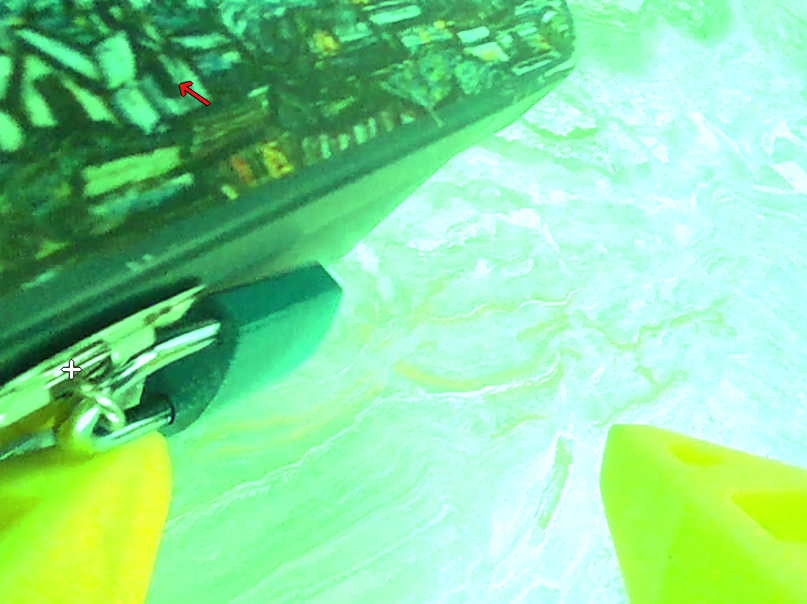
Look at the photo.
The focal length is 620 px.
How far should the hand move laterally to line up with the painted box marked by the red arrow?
Left: 1.9 cm

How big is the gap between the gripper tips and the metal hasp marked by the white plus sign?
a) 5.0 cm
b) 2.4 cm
a)

